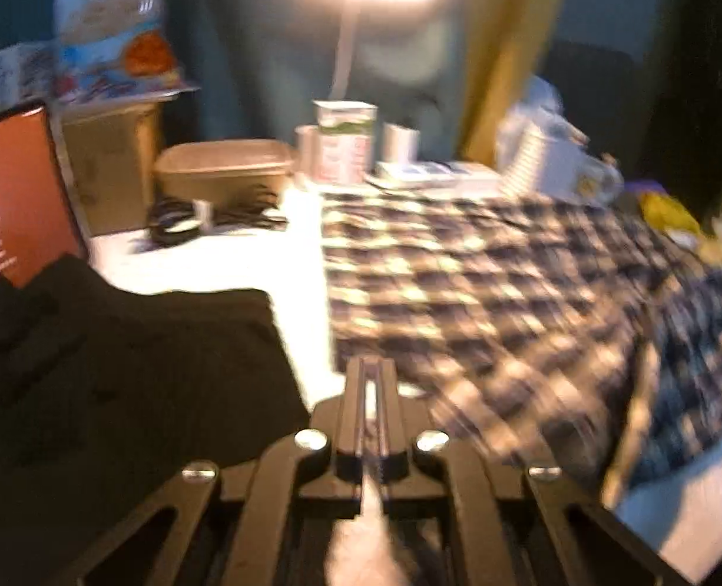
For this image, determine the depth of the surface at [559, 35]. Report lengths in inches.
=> 22.7
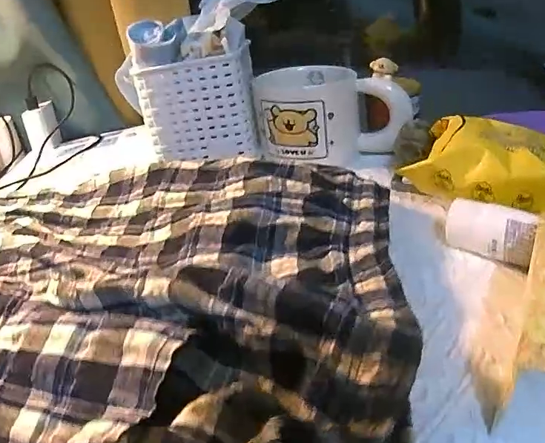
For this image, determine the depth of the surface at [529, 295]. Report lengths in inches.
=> 7.0
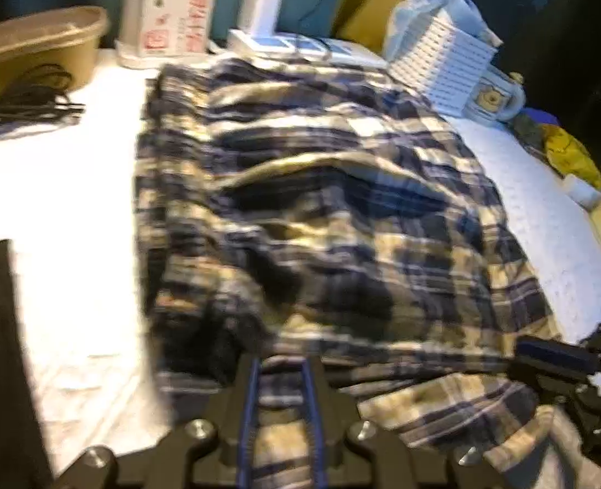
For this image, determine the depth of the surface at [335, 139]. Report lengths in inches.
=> 6.8
